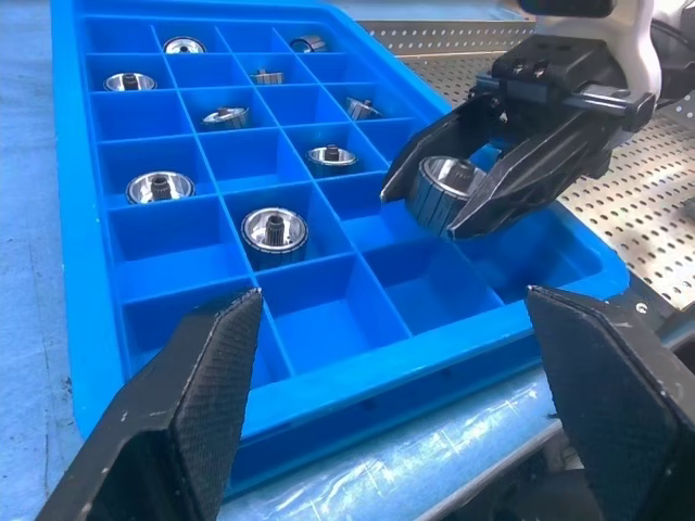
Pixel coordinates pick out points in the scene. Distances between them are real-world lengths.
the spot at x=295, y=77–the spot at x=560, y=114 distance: 23.2 cm
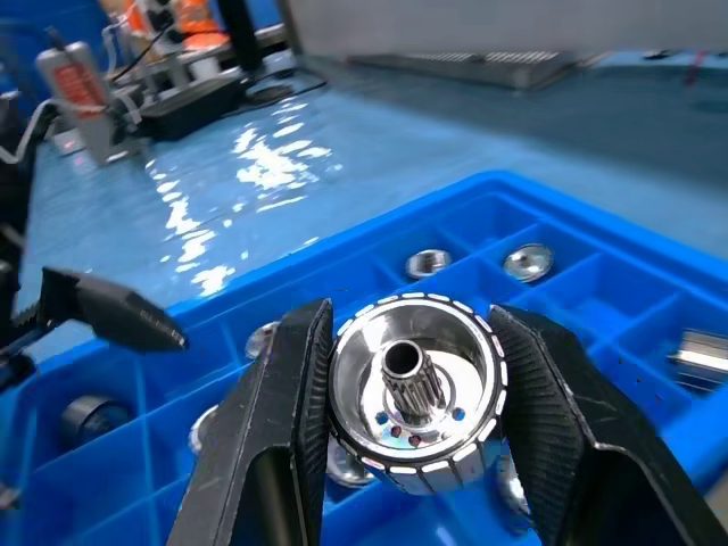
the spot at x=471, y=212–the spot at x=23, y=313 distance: 26.3 cm
